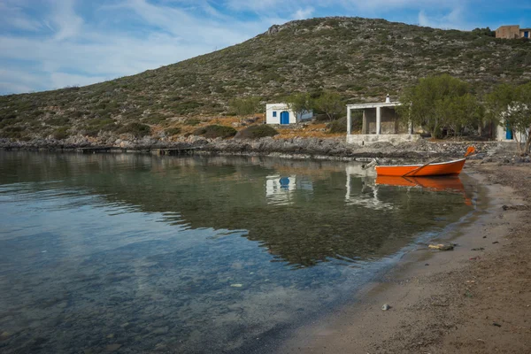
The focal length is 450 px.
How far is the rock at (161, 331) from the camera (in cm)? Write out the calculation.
Edges: (151, 332), (168, 330)
Real size ≈ 27.6 cm
Size in pixels = √((168 - 151)² + (332 - 330)²) = 17 px
Distance from the camera = focal length · real size / size in pixels = 450 · 27.6 / 17 = 730.6 cm
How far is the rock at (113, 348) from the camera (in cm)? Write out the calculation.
Edges: (106, 349), (121, 346)
Real size ≈ 23.1 cm
Size in pixels = √((121 - 106)² + (349 - 346)²) = 15 px
Distance from the camera = focal length · real size / size in pixels = 450 · 23.1 / 15 = 693.0 cm
